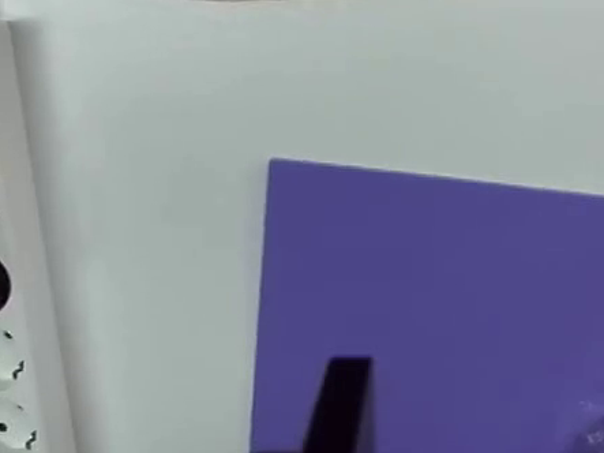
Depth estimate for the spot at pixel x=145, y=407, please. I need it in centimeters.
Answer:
It's about 59.6 centimeters away.
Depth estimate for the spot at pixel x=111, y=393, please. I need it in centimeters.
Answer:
It's about 59.6 centimeters away.
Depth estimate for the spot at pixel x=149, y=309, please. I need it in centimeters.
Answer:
It's about 57.9 centimeters away.
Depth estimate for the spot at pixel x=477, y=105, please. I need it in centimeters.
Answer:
It's about 52.4 centimeters away.
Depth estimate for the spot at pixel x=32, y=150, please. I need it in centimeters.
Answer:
It's about 56.1 centimeters away.
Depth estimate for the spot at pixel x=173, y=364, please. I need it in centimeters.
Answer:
It's about 58.6 centimeters away.
